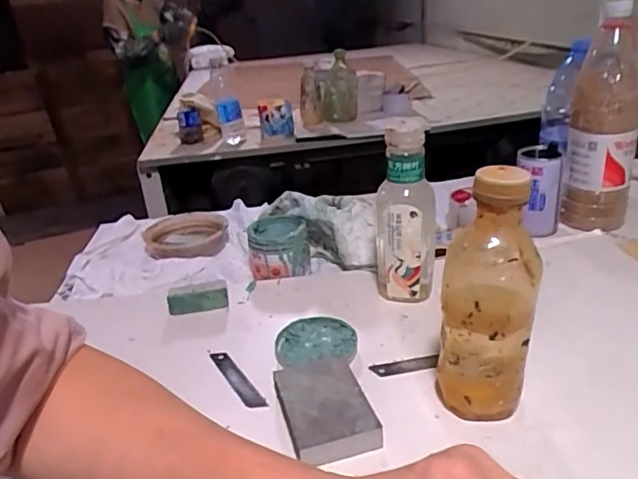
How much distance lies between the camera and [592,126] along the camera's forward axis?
2.321ft

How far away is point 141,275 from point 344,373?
408mm

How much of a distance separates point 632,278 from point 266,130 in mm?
1029

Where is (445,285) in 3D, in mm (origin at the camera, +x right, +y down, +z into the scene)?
(99, 36, 411)

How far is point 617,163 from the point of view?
2.348 feet

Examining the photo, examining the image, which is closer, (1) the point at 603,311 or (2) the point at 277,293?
(1) the point at 603,311

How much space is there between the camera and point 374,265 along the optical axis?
668 mm

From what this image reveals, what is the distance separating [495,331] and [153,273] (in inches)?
20.60

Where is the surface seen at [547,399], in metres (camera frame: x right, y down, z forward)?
(0.201, 0.141, 0.464)

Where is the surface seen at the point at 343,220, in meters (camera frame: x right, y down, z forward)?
(0.032, -0.025, 0.682)

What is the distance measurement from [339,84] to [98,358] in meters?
1.281

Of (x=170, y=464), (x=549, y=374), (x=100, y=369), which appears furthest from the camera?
(x=549, y=374)

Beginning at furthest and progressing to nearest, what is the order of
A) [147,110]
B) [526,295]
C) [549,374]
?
1. [147,110]
2. [549,374]
3. [526,295]

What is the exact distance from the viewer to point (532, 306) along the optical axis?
38.9 centimetres

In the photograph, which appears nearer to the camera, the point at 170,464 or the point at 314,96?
the point at 170,464

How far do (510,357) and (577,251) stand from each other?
1.120ft

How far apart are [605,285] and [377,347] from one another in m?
0.277

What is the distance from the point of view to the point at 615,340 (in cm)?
50.5

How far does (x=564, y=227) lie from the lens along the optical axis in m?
0.790

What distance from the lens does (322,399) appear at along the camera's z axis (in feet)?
1.479

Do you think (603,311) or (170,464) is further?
(603,311)

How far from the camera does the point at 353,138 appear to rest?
1363 millimetres

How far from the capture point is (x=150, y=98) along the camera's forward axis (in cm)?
266.3
